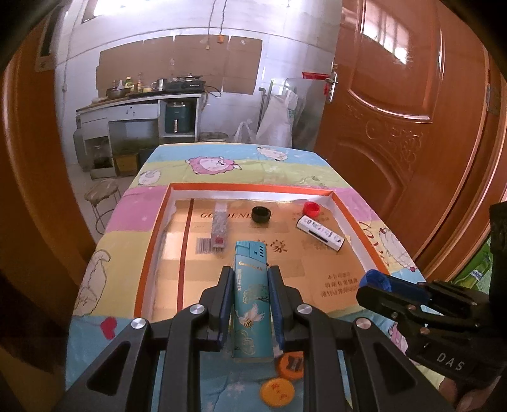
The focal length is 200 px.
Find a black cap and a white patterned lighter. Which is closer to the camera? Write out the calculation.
Black cap: pixel (261, 214), depth: about 31.1 cm
White patterned lighter: pixel (319, 232), depth: about 28.0 cm
Compare the depths: 28.0 < 31.1
Closer to the camera: white patterned lighter
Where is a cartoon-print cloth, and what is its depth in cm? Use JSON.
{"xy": [203, 165], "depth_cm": 43.9}
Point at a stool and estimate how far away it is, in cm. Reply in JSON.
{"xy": [103, 193], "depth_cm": 91.7}
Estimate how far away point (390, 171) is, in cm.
56.1
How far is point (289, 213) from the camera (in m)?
0.33
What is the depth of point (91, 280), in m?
0.17
